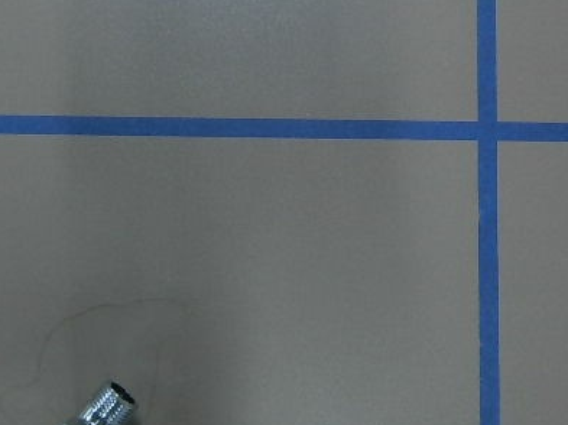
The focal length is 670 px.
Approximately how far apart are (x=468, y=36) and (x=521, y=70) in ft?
0.10

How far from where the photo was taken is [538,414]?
353 millimetres

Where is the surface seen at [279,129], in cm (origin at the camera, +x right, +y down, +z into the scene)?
(-0.2, -4.3, 34.8)

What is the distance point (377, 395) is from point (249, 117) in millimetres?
156

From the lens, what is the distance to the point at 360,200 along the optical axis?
0.35m

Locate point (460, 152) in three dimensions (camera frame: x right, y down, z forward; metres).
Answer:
(0.091, -0.031, 0.354)

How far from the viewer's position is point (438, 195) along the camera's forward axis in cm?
35.2

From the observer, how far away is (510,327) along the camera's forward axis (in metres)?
0.35

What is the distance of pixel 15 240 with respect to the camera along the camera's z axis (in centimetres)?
33.7

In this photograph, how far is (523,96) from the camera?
35.6 cm

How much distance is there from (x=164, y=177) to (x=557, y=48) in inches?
8.52

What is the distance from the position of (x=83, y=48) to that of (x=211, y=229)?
0.12m

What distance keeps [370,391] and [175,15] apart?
8.63 inches

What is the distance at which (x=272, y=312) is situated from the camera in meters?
0.34

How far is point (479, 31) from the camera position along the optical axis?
35.6 cm

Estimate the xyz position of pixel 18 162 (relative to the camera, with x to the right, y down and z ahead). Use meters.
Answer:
(-0.139, -0.026, 0.338)

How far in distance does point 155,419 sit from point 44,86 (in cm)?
18.2

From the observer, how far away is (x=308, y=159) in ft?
1.14
